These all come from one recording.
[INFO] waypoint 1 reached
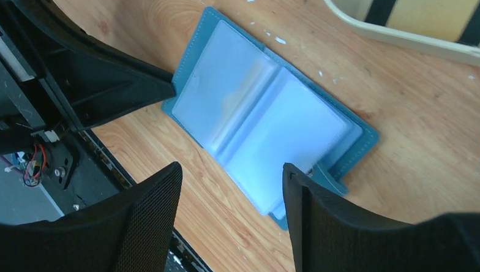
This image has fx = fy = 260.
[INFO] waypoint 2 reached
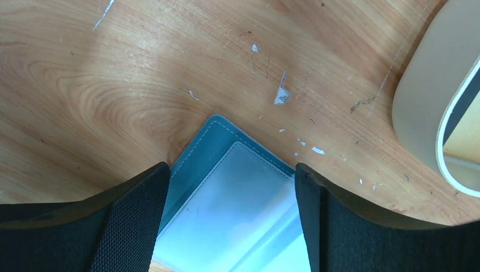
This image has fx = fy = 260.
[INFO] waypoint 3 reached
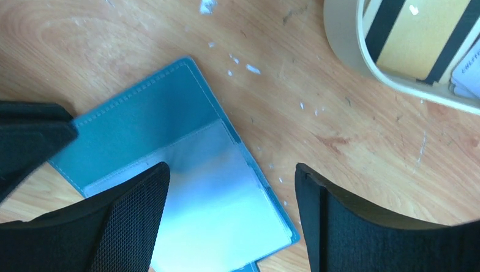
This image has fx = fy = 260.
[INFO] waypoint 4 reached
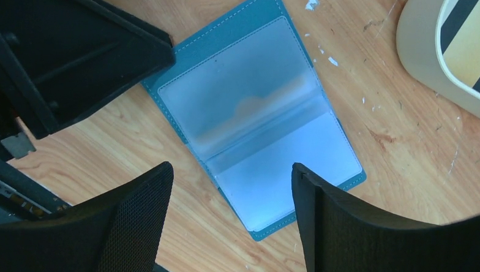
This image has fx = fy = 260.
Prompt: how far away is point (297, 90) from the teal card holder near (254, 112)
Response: around 1.3 inches

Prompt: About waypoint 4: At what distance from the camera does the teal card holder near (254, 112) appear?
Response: around 7.1 inches

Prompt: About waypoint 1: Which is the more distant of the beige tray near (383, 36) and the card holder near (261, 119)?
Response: the card holder

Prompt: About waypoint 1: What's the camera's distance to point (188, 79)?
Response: around 8.9 inches

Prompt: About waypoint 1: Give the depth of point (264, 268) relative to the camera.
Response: around 9.2 inches

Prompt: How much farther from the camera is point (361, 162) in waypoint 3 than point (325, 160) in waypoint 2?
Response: 1.1 inches

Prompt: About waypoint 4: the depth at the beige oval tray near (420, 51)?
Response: around 6.1 inches

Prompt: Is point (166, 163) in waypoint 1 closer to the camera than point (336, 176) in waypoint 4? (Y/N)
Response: N

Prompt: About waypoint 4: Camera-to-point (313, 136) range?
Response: around 7.4 inches

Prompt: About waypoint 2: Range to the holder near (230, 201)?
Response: around 6.4 inches

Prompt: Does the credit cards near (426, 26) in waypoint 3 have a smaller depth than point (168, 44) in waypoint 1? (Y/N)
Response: Y

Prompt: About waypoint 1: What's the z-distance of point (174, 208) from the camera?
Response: around 5.2 inches

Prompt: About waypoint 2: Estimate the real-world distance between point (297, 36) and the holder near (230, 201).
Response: around 4.0 inches

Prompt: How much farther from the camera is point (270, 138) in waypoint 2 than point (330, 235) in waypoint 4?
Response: 2.7 inches

